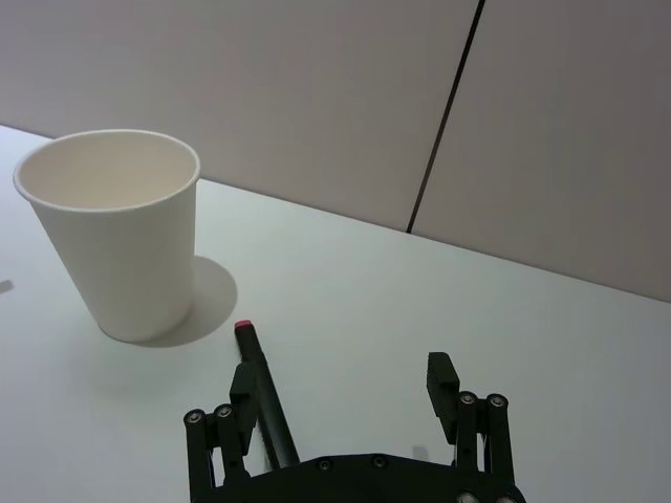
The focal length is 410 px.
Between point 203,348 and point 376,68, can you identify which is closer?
point 203,348

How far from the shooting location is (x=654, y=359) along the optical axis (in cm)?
33.3

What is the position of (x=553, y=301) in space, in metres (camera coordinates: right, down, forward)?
(0.200, 0.045, 0.374)

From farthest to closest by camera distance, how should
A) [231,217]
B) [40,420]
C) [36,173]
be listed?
[231,217] → [40,420] → [36,173]

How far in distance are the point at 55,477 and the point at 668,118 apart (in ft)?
1.503

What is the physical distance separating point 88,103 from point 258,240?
0.234 m

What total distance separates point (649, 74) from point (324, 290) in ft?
0.928

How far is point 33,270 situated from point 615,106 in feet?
1.517

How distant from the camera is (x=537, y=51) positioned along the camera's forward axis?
29.4 cm

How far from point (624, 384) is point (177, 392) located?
327mm

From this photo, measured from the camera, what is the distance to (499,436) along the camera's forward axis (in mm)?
137

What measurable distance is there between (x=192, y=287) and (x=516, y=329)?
0.861 ft

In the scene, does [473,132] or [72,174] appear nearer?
[72,174]

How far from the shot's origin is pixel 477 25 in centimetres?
29.5

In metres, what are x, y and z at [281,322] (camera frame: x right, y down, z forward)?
(-0.040, 0.054, 0.319)

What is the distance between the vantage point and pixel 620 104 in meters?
0.300

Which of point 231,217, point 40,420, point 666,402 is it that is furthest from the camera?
point 231,217

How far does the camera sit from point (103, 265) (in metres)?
0.228

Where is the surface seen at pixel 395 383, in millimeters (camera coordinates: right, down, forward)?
(44, 93, 291)

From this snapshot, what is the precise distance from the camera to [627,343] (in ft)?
1.128

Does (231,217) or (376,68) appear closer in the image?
(376,68)

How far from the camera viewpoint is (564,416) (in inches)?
11.31

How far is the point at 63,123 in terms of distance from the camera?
1.455 feet
